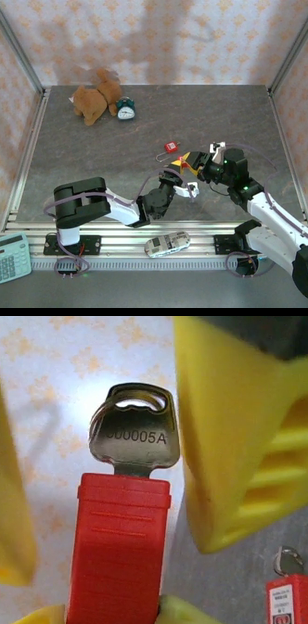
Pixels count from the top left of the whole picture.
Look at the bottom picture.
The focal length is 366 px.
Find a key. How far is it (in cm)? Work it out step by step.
Location: (133, 437)
Edge pixels: (89, 430), (177, 430)
Apparent size = 177 - 89 = 88 px
Actual size ≈ 2.2 cm
Depth = focal length · actual size / apparent size = 366 · 2.2 / 88 = 9.2 cm
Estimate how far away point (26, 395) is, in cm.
63.1
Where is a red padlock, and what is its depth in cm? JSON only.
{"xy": [117, 563], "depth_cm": 8.1}
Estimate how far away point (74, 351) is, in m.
0.637
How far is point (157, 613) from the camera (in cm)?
8.1
